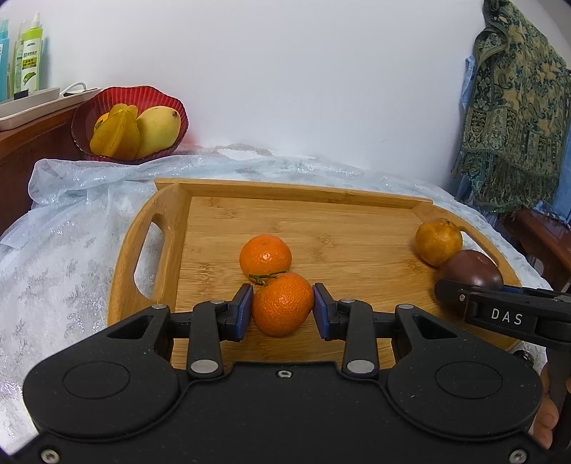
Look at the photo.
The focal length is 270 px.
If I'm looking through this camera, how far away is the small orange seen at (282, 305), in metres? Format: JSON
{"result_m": 0.127}
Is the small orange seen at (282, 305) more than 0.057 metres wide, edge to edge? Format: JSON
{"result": false}
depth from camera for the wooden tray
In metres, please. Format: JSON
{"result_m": 0.263}
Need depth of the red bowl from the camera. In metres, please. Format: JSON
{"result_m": 0.436}
